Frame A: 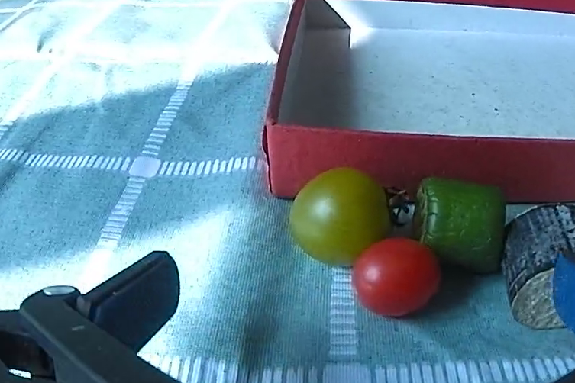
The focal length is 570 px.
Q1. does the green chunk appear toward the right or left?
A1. Right

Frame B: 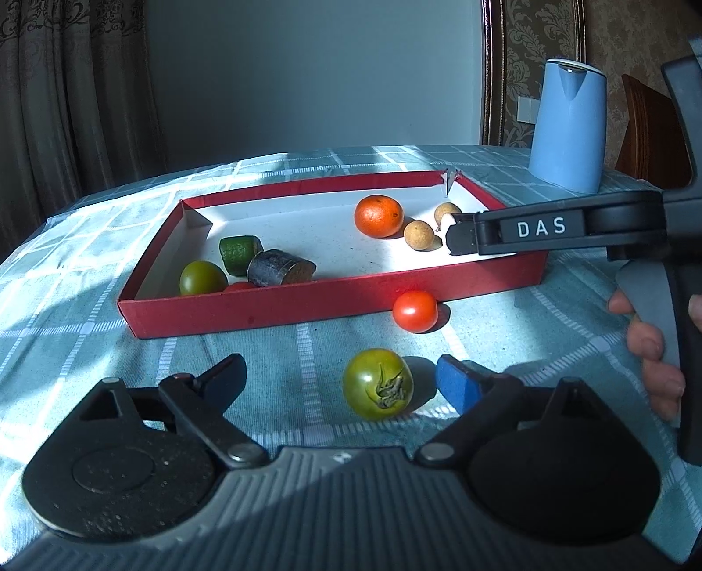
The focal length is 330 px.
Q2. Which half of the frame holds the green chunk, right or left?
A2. Left

